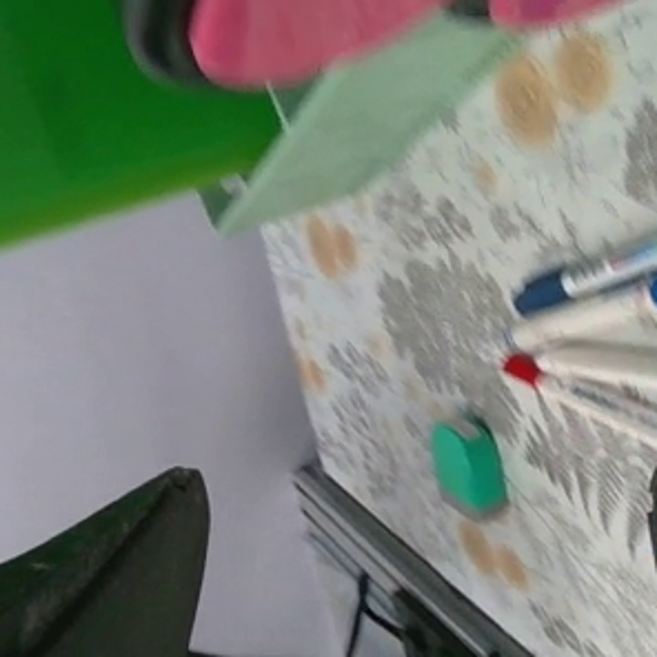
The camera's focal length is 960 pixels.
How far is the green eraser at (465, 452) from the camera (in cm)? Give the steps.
True span ≈ 5.4 cm
Edges: (457, 417), (479, 515)
Span in pixels = √((479 - 457)² + (515 - 417)²) = 100 px
Depth = focal length × true span / span in pixels = 960 × 5.4 / 100 = 51.8 cm
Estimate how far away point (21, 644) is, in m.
0.081
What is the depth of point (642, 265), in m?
0.340
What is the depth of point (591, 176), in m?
0.364
